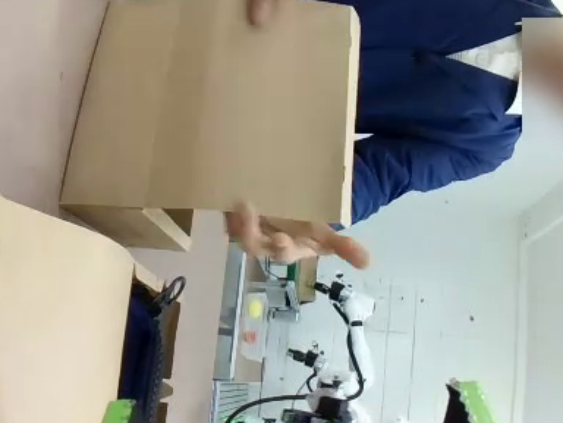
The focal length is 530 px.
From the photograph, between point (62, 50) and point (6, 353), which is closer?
point (6, 353)

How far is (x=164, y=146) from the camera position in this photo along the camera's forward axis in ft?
1.584

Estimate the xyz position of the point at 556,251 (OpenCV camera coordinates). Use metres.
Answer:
(1.988, 0.251, 3.491)

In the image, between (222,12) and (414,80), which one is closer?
(222,12)

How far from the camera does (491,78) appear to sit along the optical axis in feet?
2.458

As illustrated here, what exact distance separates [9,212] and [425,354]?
376.9cm

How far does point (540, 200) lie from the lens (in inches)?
152.74

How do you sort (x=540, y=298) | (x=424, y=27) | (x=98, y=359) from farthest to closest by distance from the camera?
1. (x=540, y=298)
2. (x=424, y=27)
3. (x=98, y=359)

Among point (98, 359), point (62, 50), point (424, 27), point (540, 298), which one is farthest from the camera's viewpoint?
point (540, 298)

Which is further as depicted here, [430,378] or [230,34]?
[430,378]

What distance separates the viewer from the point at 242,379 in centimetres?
245.5

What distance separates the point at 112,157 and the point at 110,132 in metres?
0.027

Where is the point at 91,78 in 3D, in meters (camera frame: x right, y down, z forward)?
(-0.193, -0.140, 0.514)

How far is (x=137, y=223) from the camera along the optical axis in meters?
0.531

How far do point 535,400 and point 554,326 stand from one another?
1.864 ft

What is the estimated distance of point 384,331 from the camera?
3.767m

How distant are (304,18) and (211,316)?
804 millimetres

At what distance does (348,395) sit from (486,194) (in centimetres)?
327.7

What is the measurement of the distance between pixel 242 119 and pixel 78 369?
260mm

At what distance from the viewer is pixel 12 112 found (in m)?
0.393

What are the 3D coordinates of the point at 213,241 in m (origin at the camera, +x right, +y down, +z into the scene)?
(-0.147, 0.064, 1.142)

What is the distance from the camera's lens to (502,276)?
12.654 feet

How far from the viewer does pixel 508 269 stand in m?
3.874
